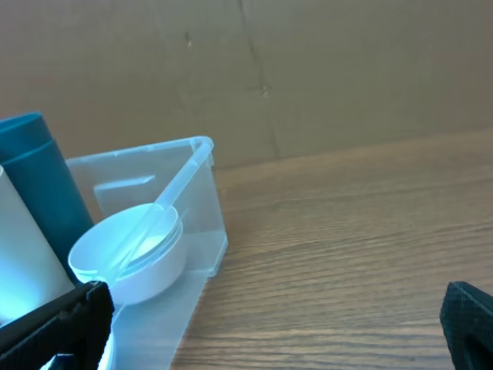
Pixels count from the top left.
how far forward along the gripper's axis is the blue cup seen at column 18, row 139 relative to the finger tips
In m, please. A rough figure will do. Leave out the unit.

0.27

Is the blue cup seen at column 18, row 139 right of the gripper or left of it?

left

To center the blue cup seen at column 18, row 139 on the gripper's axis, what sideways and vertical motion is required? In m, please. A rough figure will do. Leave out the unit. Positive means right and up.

[-0.27, -0.04]

